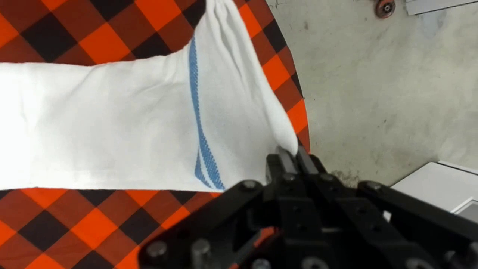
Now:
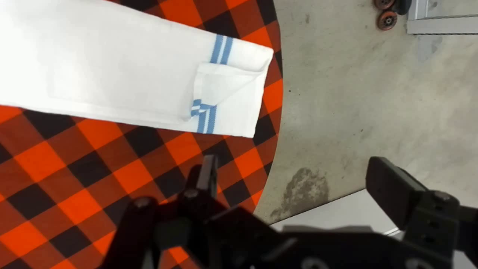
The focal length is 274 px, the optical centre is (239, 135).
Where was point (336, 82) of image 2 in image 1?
[347, 79]
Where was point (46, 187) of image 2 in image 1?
[103, 252]
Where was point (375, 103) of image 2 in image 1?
[392, 91]
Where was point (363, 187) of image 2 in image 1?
[402, 177]
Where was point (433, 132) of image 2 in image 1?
[459, 106]
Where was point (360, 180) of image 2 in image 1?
[395, 172]
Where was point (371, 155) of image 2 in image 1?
[400, 143]
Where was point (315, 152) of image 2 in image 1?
[342, 152]
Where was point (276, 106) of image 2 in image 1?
[304, 124]
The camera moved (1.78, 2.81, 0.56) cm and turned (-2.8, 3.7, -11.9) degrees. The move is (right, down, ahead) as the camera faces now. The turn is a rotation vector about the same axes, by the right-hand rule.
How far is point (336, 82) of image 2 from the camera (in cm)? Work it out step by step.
Match in image 1: (347, 79)
Lens distortion: small
Without the rotation = (347, 79) rotated by (2.8, -3.7, 11.9) degrees = (338, 88)
Parallax in y = 88 - 82 = 6 px, too small to triangulate
Estimated depth: about 135.7 cm
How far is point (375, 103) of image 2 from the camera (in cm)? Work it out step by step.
Match in image 1: (392, 91)
Lens distortion: small
Without the rotation = (392, 91) rotated by (2.8, -3.7, 11.9) degrees = (377, 109)
Parallax in y = 109 - 103 = 6 px, too small to triangulate
Estimated depth: about 149.2 cm
